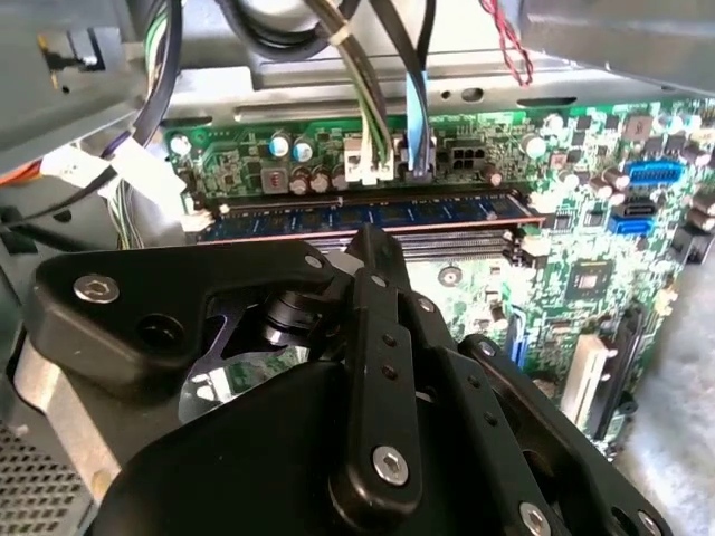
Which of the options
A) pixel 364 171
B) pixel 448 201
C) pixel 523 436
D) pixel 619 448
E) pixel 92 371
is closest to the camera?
pixel 92 371

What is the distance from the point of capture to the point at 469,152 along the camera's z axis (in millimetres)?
185

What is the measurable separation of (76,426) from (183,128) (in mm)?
149

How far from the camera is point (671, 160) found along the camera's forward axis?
0.194 m

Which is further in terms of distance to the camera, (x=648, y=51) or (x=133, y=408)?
(x=648, y=51)

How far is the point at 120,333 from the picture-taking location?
65 mm

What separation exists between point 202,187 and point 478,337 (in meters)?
0.140

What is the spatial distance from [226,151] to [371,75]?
0.089 m

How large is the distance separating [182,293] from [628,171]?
0.194m

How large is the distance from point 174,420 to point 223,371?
0.170m

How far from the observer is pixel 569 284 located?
22.7 centimetres

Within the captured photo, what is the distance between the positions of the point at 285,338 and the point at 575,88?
0.545 feet

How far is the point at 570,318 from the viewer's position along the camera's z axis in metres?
0.240

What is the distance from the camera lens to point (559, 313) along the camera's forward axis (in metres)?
0.238

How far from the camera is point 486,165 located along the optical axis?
0.635ft

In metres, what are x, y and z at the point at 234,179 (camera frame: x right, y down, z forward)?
(-0.054, -0.039, 0.196)

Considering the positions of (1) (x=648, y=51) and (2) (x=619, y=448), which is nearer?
(1) (x=648, y=51)

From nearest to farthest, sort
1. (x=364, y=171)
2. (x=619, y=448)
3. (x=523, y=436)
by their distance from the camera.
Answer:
(x=523, y=436), (x=364, y=171), (x=619, y=448)

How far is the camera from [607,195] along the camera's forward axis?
19.1 centimetres

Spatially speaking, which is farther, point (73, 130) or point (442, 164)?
point (442, 164)

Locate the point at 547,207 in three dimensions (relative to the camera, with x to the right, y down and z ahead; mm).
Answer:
(80, -25, 184)

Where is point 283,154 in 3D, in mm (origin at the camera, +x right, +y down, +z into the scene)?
(-30, -47, 182)

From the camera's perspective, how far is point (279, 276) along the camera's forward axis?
0.099 metres
